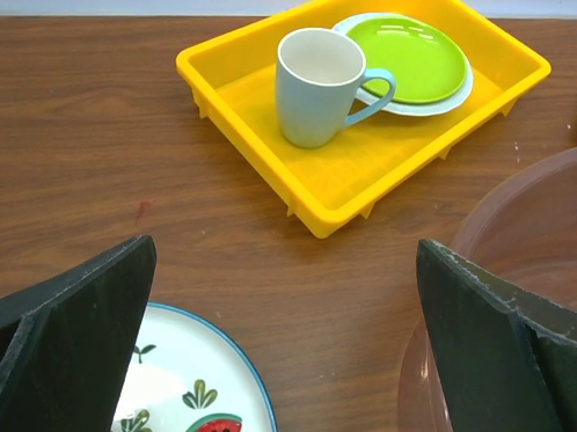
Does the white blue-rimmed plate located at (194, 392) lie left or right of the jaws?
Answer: left
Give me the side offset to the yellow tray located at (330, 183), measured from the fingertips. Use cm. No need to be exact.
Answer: right 3
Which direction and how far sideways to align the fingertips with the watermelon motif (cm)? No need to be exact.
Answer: left 5
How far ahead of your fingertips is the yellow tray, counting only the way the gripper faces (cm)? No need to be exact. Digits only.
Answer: 22
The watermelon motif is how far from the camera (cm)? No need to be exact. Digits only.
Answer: 29
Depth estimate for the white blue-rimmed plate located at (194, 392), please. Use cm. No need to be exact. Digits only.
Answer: 30
